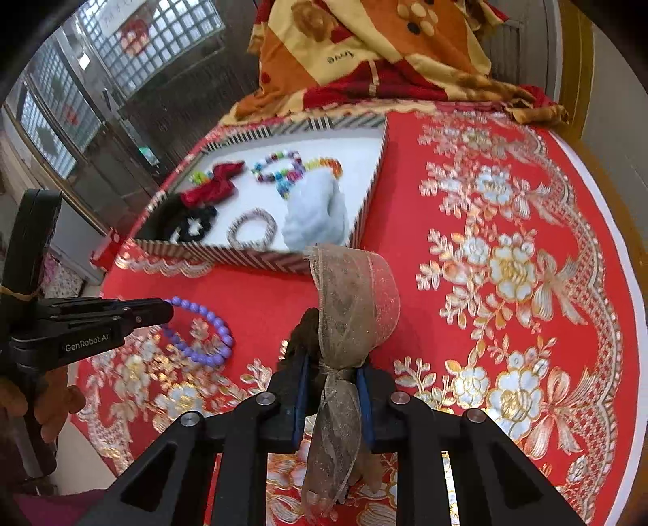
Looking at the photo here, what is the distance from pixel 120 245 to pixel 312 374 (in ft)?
8.552

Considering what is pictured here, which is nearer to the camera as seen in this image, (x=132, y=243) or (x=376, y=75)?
(x=132, y=243)

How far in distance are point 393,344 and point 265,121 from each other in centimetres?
49.4

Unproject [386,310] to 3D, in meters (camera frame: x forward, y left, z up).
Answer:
(0.102, -0.025, -0.010)

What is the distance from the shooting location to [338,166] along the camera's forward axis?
26.8 cm

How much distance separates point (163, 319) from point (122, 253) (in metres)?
0.275

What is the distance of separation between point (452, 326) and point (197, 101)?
3.462 feet

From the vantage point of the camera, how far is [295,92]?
1.339 ft

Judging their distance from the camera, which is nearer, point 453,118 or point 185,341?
point 185,341

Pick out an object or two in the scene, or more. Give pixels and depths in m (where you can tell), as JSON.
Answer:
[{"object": "sheer ribbon bow", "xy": [352, 299], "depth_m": 0.100}, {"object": "orange patterned blanket", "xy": [364, 48]}]

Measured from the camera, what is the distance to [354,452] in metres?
0.084

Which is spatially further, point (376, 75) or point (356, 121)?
point (376, 75)

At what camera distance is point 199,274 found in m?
0.252

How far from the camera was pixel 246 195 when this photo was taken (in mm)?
294

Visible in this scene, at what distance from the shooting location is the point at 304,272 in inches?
8.03

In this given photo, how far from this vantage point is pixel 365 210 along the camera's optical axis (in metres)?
0.194

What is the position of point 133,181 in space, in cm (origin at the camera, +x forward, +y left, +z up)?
(102.1, 110.9, 61.1)

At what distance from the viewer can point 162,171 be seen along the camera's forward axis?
1.017 m
